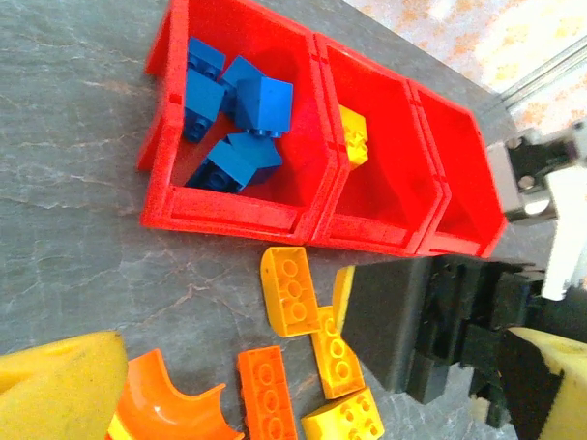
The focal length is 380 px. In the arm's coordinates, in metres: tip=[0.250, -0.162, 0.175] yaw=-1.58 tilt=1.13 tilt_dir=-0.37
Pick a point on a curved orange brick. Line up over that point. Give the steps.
Curved orange brick: at (163, 401)
Going straight down, the gripper lands at: (143, 396)
Gap right in the picture ≈ 0.011 m
Gap up in the picture ≈ -0.001 m
Picture right, in the arm's axes = (cos(yaw), sin(yaw)) = (cos(-1.58), sin(-1.58)) = (-0.009, -1.000)
Picture up, in the arm's axes = (-sin(yaw), cos(yaw)) = (1.000, -0.009)
Move = gap right × picture right + gap up × picture up = 0.011 × (-0.009, -1.000) + (-0.001) × (1.000, -0.009) = (-0.001, -0.011) m
Target = tip + move = (0.250, -0.162) + (-0.001, -0.011) = (0.249, -0.173) m
Distance to move = √((-0.001)² + (-0.011)²) = 0.011 m
Lined up before the move (within 0.02 m)? 0.011 < 0.02, so yes
